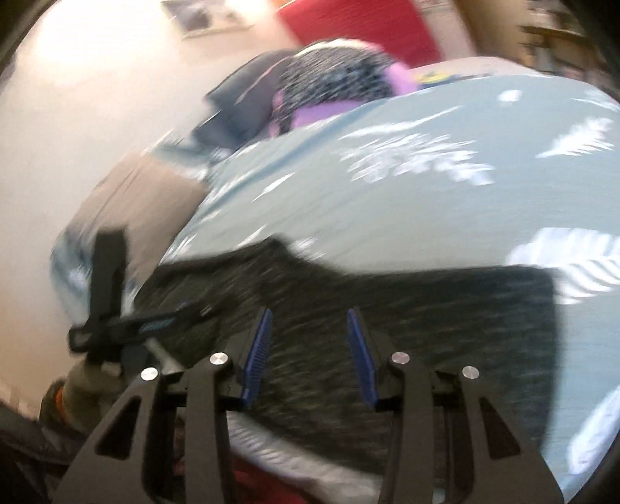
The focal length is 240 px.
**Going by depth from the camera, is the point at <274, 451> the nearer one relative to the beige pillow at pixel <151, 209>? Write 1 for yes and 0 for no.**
1

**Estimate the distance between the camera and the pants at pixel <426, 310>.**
about 0.177 m

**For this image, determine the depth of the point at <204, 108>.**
about 1.236 m

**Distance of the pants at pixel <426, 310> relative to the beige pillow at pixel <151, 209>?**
about 0.755 m

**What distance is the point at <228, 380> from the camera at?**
about 0.072 m

